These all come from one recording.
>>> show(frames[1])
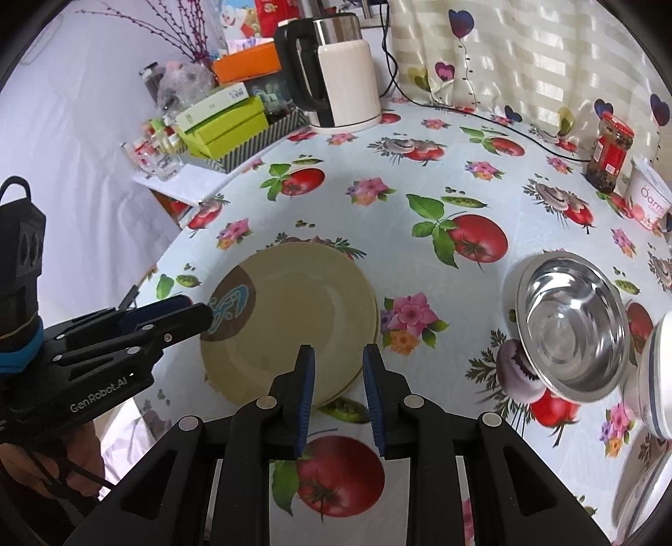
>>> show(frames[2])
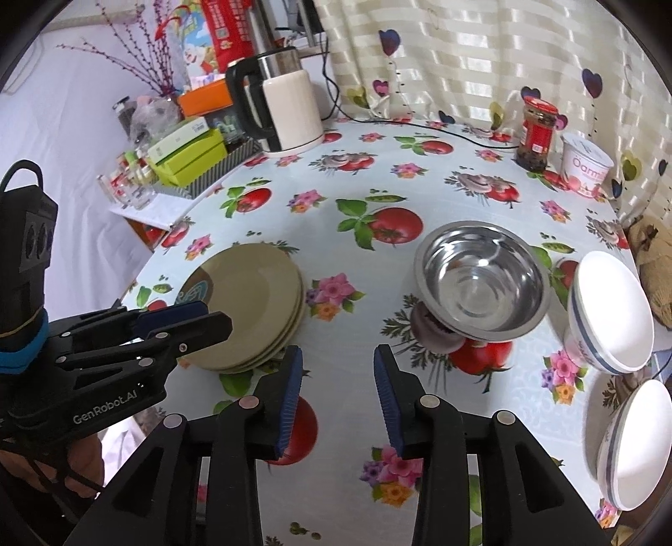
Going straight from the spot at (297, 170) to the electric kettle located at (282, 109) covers 14 cm.
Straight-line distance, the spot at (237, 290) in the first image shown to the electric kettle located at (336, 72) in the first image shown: 38 cm.
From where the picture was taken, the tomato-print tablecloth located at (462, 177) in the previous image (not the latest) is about 29 cm away.
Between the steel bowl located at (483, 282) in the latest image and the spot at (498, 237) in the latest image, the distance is 5 cm.
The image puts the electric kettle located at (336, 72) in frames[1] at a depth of 32 cm.
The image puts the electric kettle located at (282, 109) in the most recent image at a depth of 41 cm.
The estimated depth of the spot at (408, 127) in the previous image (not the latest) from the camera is 39 cm.
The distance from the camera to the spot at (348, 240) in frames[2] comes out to 30 cm.
